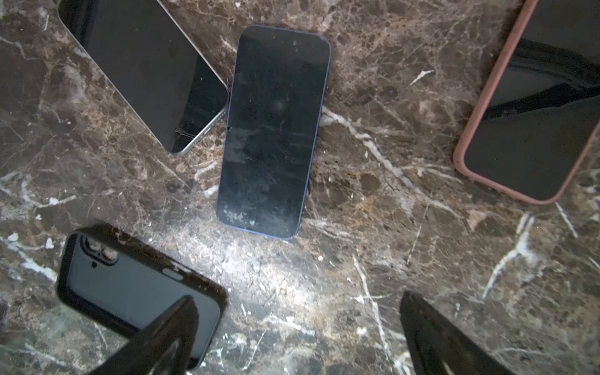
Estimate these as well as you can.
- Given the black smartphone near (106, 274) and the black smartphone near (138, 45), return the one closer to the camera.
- Of the black smartphone near (106, 274) and the black smartphone near (138, 45), the one in front from the camera's view is the black smartphone near (138, 45).
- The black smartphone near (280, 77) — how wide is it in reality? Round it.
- Edge to edge, the black smartphone near (280, 77) spans 3 inches.
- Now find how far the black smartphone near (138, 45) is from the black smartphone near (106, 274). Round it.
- The distance from the black smartphone near (106, 274) to the black smartphone near (138, 45) is 7 inches.
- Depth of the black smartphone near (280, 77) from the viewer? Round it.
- The depth of the black smartphone near (280, 77) is 6 inches.
